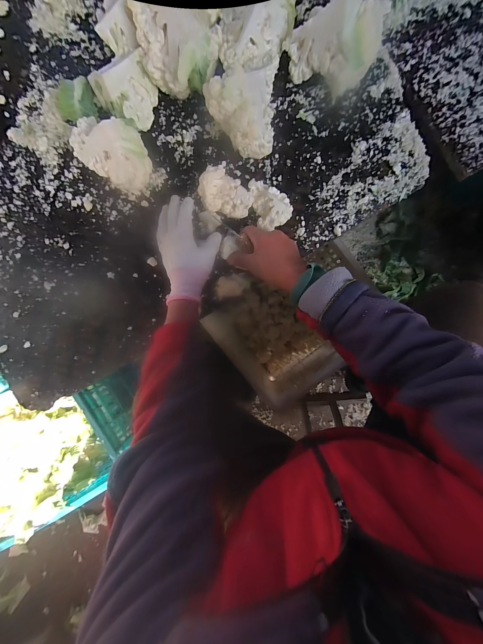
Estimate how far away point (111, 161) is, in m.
0.35
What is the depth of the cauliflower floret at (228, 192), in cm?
39.2
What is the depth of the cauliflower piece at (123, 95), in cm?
38.3
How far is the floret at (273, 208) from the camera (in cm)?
40.6
